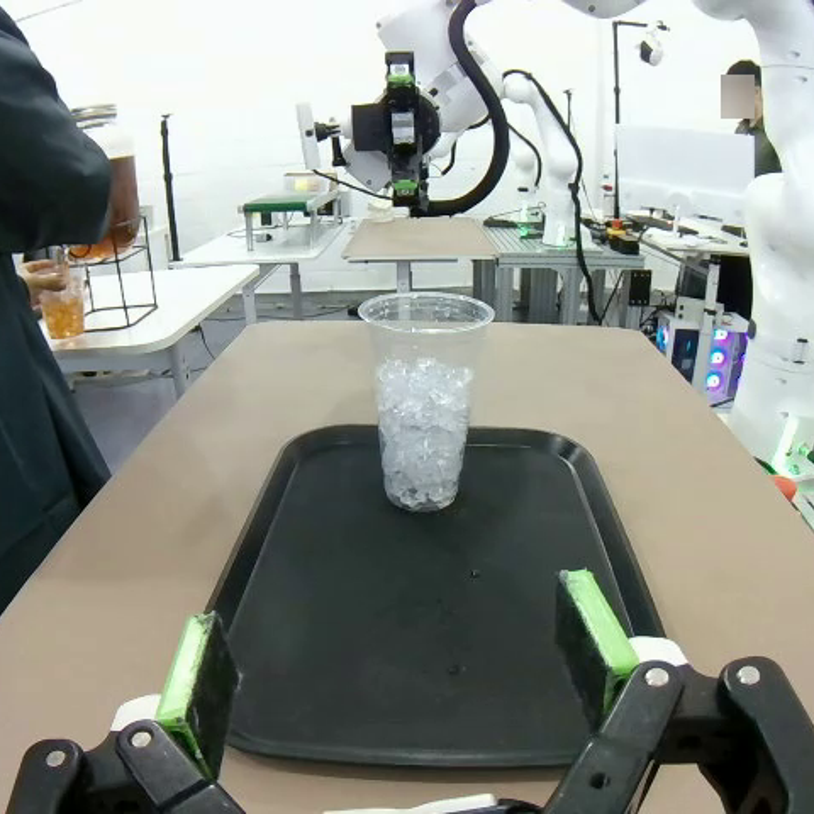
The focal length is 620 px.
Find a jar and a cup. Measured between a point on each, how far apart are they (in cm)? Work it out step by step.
Jar: at (121, 236), depth ≈ 92.5 cm
Cup: at (426, 334), depth ≈ 37.3 cm
Offset in the image plane ≈ 50.6 cm
Depth offset = 92.5 - 37.3 = 55.2 cm
Straight-line distance = √(offset in the image plane² + depth offset²) = √(50.6² + 55.2²) = 74.9 cm
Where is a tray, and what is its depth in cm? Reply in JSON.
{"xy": [389, 628], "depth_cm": 34.9}
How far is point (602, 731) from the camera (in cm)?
8.0
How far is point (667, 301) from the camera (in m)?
2.55
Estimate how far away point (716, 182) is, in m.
1.99
